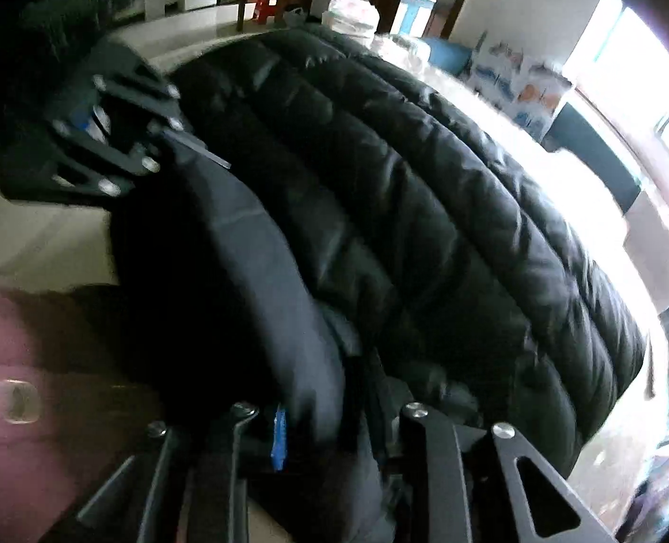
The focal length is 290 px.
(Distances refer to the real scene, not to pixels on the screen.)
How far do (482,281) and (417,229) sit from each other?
4.7cm

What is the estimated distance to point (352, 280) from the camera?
0.502ft

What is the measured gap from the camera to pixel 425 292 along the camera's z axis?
15.1cm

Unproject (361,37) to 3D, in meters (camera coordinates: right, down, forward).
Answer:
(0.068, -0.559, 0.524)

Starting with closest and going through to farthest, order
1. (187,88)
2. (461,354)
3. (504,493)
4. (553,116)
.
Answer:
(504,493)
(461,354)
(187,88)
(553,116)

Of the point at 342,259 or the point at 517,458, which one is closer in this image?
the point at 517,458

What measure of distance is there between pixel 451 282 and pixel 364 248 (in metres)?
0.052

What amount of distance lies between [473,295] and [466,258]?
0.022m

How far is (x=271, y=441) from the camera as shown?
0.069m

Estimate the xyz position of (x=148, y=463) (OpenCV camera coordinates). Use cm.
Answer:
(-4.7, 4.9, 5.0)

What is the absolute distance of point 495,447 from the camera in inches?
2.45

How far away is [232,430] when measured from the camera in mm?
68

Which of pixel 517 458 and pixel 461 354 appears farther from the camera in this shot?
pixel 461 354

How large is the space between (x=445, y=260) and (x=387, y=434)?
104mm

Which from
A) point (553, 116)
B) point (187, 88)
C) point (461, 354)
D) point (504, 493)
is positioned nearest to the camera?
point (504, 493)

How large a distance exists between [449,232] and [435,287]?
34mm

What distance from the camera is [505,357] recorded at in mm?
135

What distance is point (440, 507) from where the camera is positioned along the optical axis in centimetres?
4.2

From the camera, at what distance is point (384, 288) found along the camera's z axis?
0.154m

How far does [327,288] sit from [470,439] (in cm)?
10.0

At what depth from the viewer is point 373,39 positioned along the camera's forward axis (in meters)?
0.532

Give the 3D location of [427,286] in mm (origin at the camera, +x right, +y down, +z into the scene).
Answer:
(50, 8, 151)

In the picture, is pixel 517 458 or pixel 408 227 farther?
pixel 408 227
